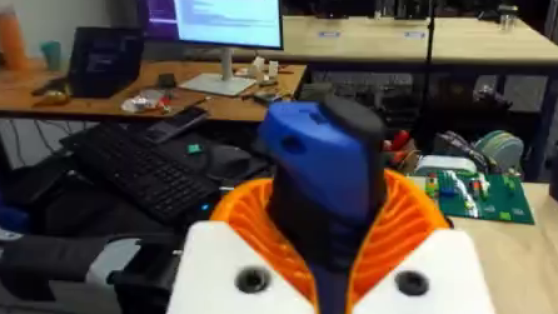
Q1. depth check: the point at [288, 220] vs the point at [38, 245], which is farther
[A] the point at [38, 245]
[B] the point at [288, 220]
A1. A

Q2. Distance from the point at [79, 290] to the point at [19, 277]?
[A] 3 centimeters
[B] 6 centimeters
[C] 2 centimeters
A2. B

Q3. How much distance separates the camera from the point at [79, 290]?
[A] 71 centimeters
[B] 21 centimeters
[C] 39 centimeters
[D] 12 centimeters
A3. C

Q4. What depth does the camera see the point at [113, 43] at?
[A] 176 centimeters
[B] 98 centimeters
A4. A

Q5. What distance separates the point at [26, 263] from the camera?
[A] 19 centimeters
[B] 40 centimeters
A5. B

